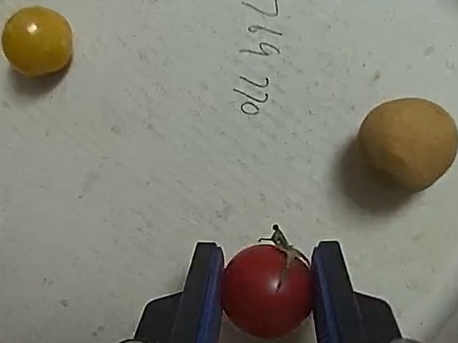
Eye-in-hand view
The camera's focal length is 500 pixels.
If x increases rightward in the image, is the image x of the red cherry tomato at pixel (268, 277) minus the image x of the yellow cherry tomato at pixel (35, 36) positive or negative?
positive
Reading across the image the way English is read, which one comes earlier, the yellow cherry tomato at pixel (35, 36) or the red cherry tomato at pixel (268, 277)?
the yellow cherry tomato
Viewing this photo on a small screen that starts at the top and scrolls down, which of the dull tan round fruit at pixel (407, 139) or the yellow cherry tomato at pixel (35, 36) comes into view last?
the dull tan round fruit
